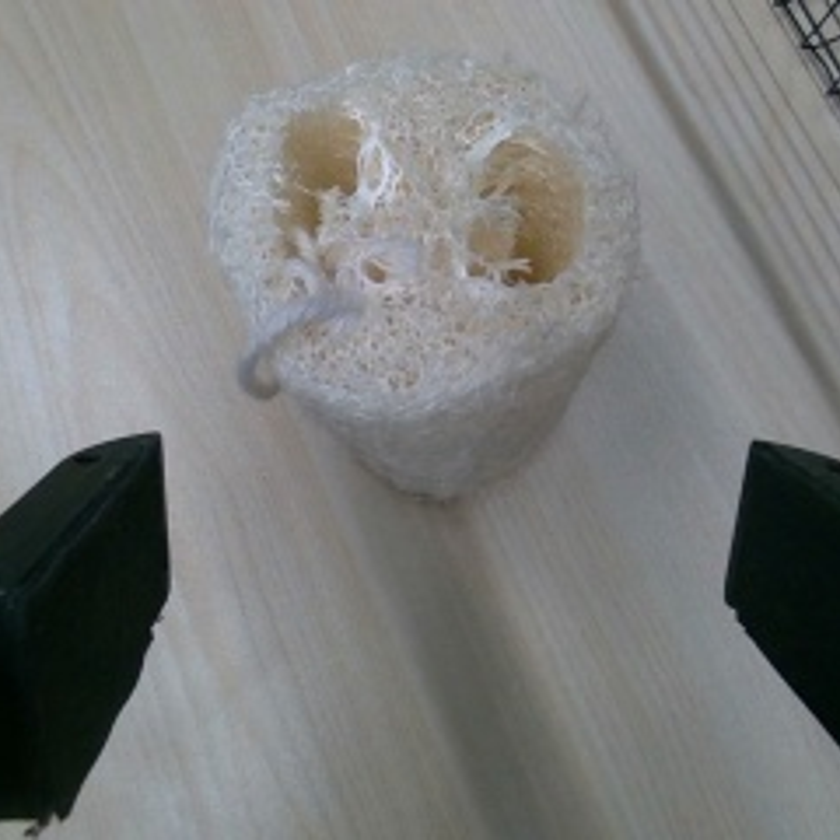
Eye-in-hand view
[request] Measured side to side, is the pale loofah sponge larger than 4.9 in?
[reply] No.
